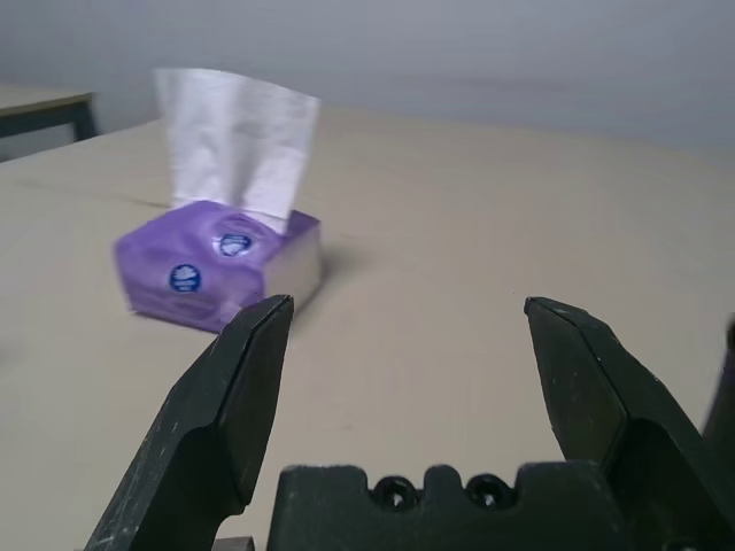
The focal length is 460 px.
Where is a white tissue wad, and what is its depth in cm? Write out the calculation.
Position in the image: (238, 131)
Edge pixels: (167, 131), (305, 165)
Span in pixels = sqrt((305 - 167)^2 + (165 - 131)^2) = 142 px
True span: about 10.3 cm
Depth = focal length * true span / span in pixels = 460 * 10.3 / 142 = 33.4 cm
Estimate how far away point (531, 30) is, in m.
1.103
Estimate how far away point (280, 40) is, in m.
1.311
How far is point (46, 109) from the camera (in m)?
1.141
